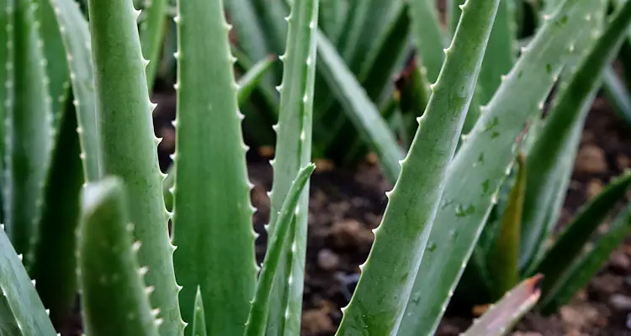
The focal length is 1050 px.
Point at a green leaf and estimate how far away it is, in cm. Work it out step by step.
Pixel: (59, 223)
Edges: (55, 323), (69, 102)
Size in the image = √((69 − 55)² + (323 − 102)²) = 221 px
Physical size ≈ 18.0 cm
Depth = focal length × physical size / size in the image = 1050 × 18.0 / 221 = 85.5 cm
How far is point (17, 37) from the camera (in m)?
0.862
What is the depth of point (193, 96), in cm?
72.0
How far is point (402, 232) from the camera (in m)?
0.651
